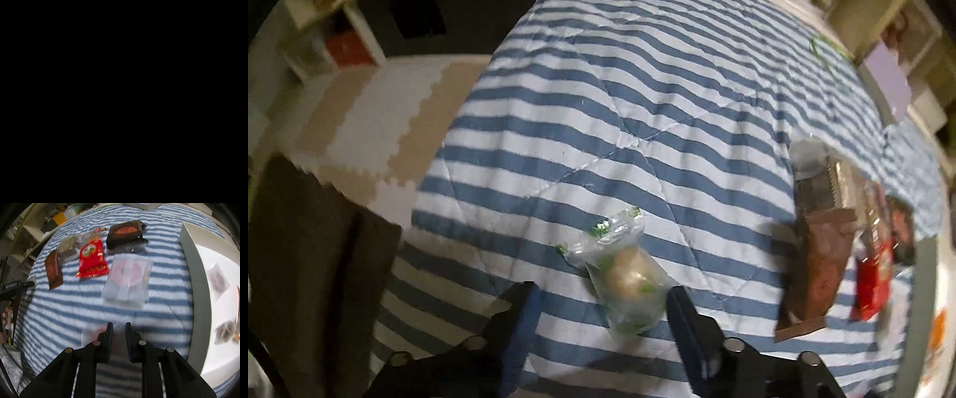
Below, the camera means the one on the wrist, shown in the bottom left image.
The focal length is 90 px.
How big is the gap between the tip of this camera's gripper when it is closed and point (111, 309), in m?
0.028

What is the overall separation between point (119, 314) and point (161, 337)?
0.213 ft

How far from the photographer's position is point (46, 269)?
0.524 feet

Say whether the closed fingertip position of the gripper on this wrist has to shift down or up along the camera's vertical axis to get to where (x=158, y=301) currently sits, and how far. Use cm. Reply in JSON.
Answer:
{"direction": "up", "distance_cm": 3.6}

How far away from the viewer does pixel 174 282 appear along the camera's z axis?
0.116 metres

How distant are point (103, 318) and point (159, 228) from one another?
21.3 centimetres

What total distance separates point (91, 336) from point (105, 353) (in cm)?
6.6

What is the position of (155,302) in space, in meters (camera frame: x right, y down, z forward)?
(0.050, 0.001, 0.118)

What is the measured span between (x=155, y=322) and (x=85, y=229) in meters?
0.285

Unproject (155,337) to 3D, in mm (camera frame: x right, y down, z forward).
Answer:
(48, 46, 107)

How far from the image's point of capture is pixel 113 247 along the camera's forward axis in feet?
0.452

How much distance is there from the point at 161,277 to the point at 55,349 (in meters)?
0.223

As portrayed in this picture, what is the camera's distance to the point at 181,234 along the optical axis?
0.105 meters

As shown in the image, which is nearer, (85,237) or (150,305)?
(150,305)

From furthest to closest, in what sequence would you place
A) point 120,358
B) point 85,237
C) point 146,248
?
point 85,237
point 146,248
point 120,358

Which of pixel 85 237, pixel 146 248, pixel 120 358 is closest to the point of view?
pixel 120 358

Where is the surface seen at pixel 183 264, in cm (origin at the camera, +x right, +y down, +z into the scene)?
(10.9, -6.2, 11.7)

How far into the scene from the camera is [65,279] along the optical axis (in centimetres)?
16.4

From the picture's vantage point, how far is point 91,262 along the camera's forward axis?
0.134 m

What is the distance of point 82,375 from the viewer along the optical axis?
0.130 feet

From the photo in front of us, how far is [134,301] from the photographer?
0.117 metres

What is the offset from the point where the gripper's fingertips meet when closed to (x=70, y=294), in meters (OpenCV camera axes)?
(-0.088, -0.049, 0.023)

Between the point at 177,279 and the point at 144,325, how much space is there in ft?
0.276

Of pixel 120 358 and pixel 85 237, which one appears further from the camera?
pixel 85 237

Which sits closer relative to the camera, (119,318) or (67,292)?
(119,318)

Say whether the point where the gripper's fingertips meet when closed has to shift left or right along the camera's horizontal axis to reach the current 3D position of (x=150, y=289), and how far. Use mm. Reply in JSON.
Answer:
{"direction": "right", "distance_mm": 43}

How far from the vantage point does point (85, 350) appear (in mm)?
63
